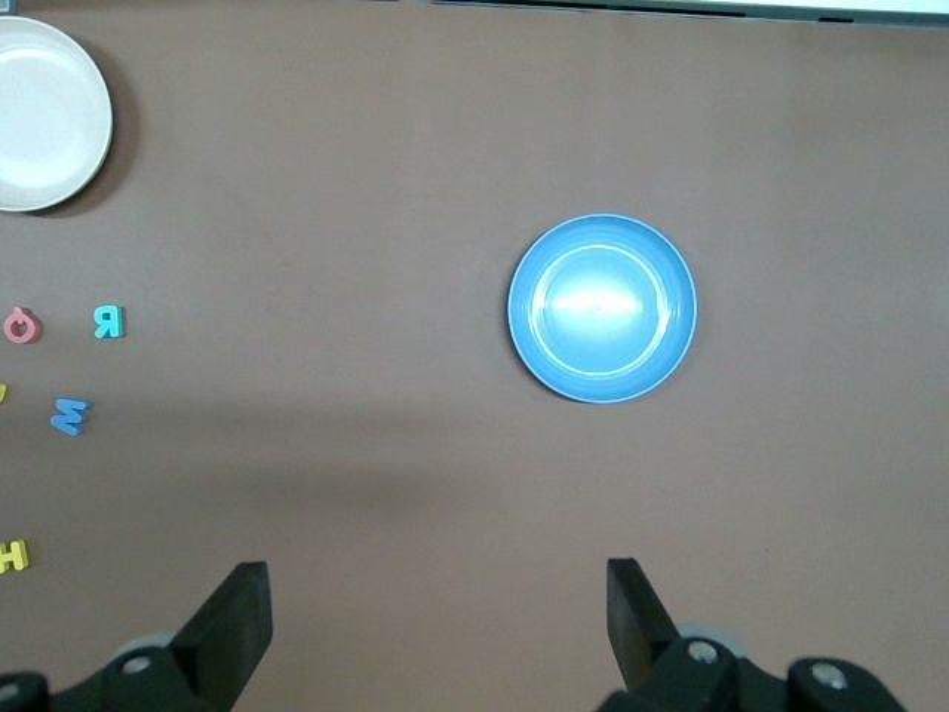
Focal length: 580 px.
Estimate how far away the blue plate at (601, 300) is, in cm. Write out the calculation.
Real size ~ 19.7 cm
Edges: (602, 214), (602, 402)
Size in the image = 402 - 214 = 188 px
Distance from the camera = focal length * real size / size in the image = 580 * 19.7 / 188 = 60.8 cm
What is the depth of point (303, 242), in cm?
61.6
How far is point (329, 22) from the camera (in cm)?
61.0
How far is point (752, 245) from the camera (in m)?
0.62
